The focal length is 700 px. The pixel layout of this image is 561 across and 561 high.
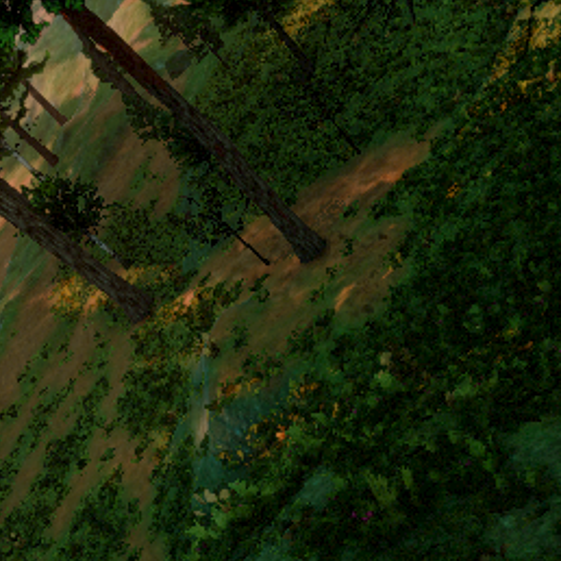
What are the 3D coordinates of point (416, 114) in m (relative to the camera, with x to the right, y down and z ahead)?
(4.01, -4.73, 20.37)

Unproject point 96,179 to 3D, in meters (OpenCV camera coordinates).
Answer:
(-10.35, -5.59, 42.23)

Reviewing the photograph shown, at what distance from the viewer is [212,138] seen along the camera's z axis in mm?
17856

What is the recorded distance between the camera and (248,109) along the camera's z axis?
96.5 feet

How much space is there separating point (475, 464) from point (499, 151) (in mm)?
9801

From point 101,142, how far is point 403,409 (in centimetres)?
3770

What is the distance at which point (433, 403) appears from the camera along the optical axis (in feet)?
29.3

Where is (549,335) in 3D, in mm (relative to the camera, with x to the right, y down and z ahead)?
(3990, 835, 9904)

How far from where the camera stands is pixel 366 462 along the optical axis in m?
7.96

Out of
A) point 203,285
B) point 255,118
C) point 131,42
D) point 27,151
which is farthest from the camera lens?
point 27,151

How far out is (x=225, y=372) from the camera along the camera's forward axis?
1779 centimetres

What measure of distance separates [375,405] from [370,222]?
8.36 metres

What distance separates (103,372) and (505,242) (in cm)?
2028

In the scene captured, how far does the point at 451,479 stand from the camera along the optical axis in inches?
250

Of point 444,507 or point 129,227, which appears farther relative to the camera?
point 129,227

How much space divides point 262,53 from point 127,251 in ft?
35.6

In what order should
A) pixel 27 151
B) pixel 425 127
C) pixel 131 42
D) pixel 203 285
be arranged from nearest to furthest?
pixel 425 127
pixel 203 285
pixel 131 42
pixel 27 151

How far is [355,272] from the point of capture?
17150 millimetres

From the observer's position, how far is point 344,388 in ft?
48.6

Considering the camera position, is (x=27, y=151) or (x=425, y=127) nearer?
(x=425, y=127)

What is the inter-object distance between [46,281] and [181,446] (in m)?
20.7

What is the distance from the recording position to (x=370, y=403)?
1048 centimetres

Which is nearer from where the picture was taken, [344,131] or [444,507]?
[444,507]
